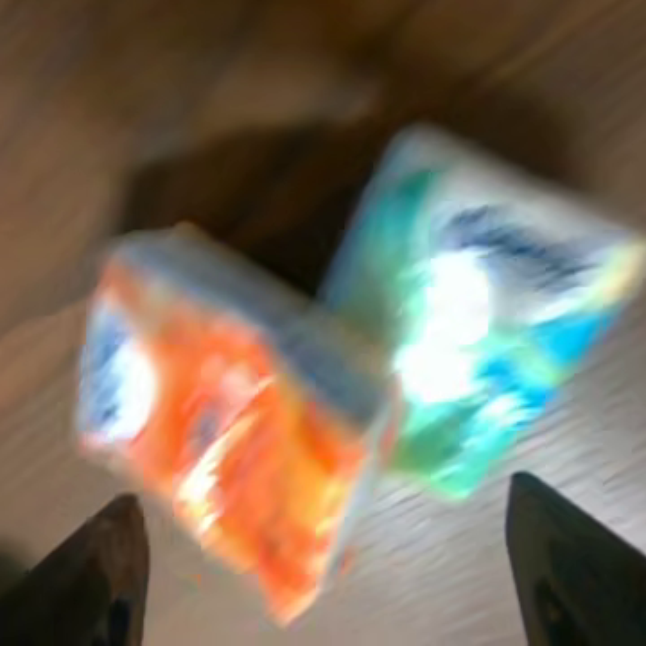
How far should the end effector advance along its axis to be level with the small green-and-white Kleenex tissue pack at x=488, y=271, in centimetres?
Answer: Close to 3.5 centimetres.
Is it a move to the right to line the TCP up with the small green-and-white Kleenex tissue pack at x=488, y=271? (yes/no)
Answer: yes
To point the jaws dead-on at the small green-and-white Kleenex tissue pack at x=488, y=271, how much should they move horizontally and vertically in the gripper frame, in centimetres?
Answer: Go 3.4 centimetres to the right and 3.3 centimetres up.
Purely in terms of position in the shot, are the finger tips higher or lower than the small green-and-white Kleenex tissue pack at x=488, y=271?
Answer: The finger tips are lower in the shot.
